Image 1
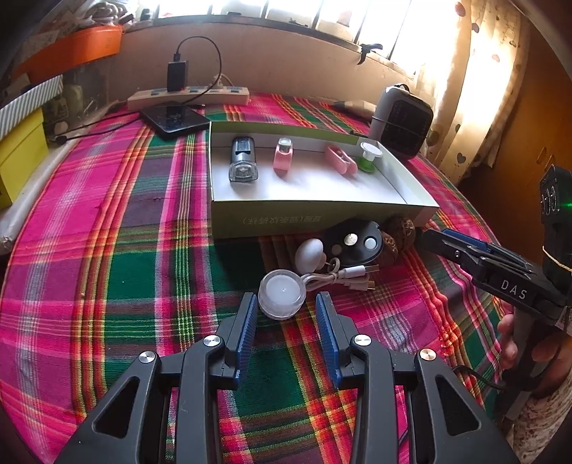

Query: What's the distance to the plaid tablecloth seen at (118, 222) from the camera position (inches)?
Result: Somewhere near 5.6 inches.
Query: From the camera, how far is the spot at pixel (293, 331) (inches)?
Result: It's roughly 5.0 inches from the lens.
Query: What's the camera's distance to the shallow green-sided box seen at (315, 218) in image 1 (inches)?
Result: The depth is 6.5 inches.
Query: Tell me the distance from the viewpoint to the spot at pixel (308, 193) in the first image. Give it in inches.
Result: Looks like 8.4 inches.
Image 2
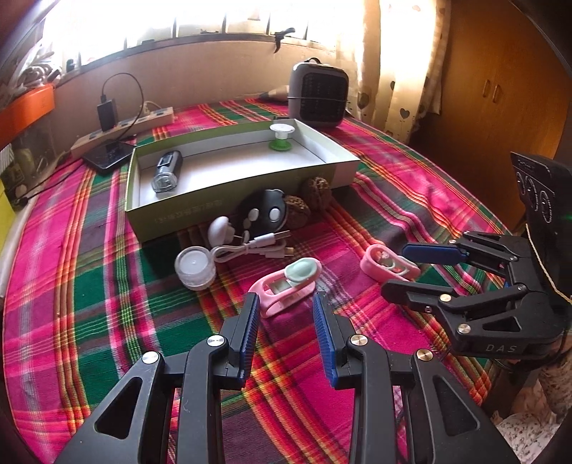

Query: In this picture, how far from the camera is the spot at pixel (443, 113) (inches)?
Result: 27.7 inches or so.
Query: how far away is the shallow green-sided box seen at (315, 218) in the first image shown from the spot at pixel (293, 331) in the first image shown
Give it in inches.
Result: About 3.3 inches, straight-line.
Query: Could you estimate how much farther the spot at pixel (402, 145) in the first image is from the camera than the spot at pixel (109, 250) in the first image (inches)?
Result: About 8.5 inches further away.
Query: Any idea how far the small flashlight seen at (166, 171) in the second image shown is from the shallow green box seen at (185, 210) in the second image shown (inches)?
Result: ~2.9 inches
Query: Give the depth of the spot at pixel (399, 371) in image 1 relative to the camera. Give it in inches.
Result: 2.4 inches.
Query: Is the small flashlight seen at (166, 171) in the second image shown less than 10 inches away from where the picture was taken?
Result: Yes.
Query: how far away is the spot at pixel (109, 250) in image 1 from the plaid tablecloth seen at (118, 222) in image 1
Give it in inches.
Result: About 1.2 inches, straight-line.
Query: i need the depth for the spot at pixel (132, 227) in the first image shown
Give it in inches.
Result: Around 5.6 inches.
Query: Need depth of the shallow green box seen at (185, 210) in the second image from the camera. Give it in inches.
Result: That's 6.5 inches.
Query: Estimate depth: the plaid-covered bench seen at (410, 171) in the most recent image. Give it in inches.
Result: The plaid-covered bench seen at (410, 171) in the most recent image sits about 12.5 inches away.
